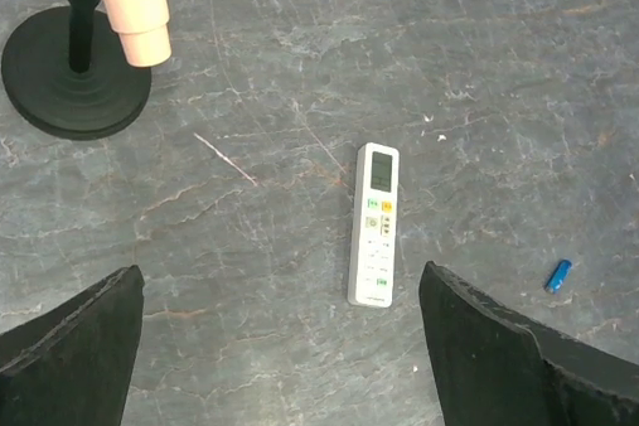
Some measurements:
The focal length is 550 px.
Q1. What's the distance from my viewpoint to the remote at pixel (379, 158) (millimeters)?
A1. about 507 millimeters

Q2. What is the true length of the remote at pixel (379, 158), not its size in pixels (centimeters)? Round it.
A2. about 15 centimeters

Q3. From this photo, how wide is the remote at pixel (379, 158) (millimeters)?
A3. about 40 millimeters

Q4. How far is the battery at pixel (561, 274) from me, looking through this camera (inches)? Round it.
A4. about 22 inches

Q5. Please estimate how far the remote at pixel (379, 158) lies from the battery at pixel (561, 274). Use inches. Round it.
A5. about 9 inches

